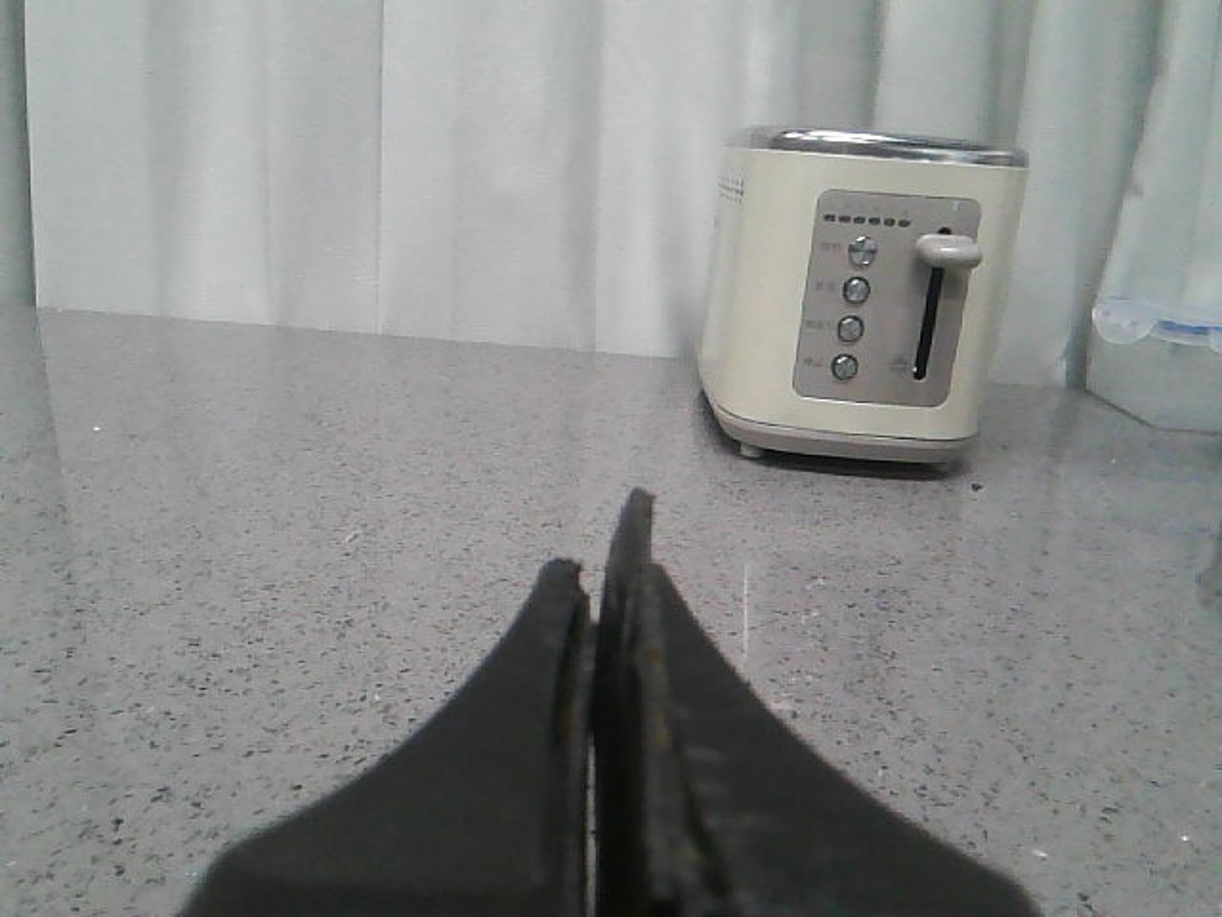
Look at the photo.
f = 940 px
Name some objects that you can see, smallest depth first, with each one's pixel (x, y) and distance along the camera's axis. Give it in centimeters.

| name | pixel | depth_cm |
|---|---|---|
| cream toaster | [856, 293] | 48.7 |
| clear plastic container | [1161, 365] | 65.6 |

